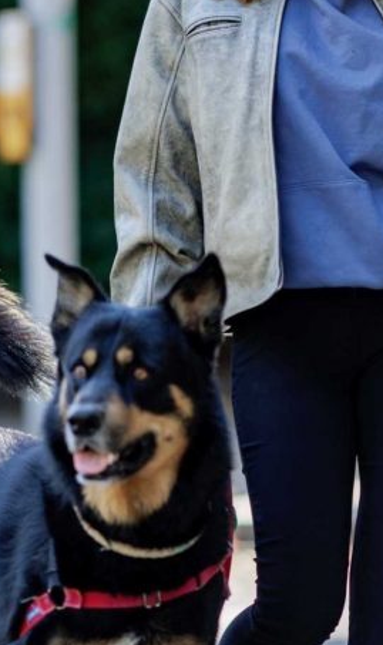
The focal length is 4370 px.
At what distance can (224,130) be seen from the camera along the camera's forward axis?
796 cm

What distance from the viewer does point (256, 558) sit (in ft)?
26.4

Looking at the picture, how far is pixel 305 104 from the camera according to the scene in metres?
7.92

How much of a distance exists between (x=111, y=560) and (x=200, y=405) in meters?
0.32

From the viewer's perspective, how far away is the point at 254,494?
8037 millimetres

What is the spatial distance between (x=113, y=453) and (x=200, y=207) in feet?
3.39

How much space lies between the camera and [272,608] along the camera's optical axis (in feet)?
26.3

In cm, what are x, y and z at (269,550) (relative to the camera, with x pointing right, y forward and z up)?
(14, 797, -42)

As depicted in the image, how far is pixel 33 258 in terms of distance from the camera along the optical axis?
22.0m

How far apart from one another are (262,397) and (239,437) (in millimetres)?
139

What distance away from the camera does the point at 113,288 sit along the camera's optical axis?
8.45m

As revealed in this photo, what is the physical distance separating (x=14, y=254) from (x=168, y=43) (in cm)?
2295

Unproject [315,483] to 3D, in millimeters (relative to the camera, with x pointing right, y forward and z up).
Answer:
(224, 7900, -291)

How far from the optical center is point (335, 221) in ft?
25.7

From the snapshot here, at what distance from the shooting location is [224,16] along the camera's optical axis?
803 cm

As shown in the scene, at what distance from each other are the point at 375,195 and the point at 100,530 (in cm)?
80

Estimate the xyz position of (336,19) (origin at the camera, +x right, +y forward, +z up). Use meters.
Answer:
(0.27, 7.99, 0.55)

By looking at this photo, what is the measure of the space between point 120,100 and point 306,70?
24550 mm
